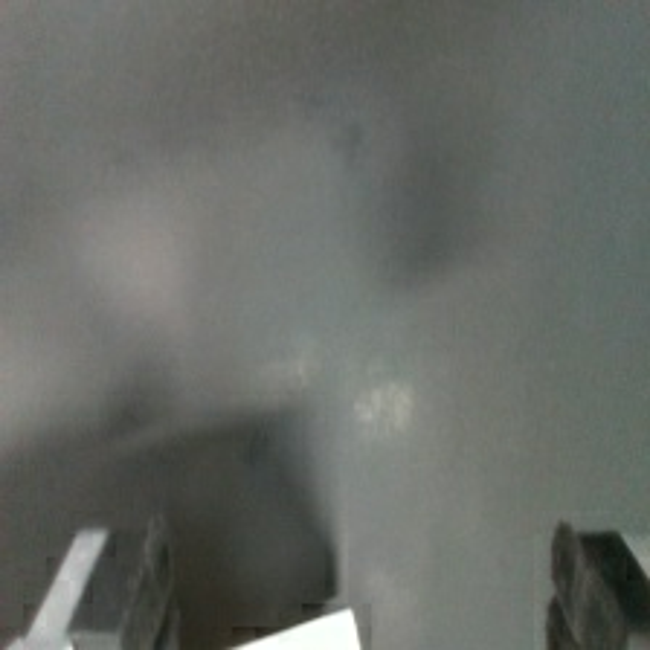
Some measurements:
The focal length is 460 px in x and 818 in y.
1. closest to cam between the spot at pixel (590, 152) and the spot at pixel (605, 503)? Return JSON.
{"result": "spot at pixel (590, 152)"}
2. Camera-to-spot at pixel (242, 361) range, in mm? Return JSON.
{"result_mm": 100}
3. Camera-to-spot at pixel (364, 306) range, in mm? Return JSON.
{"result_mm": 104}
4. The spot at pixel (538, 155) and the spot at pixel (605, 503): distance, in mm? Return JSON.
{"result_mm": 71}
5. i need the depth for the spot at pixel (538, 155)
In mm, please. Return JSON.
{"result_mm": 107}
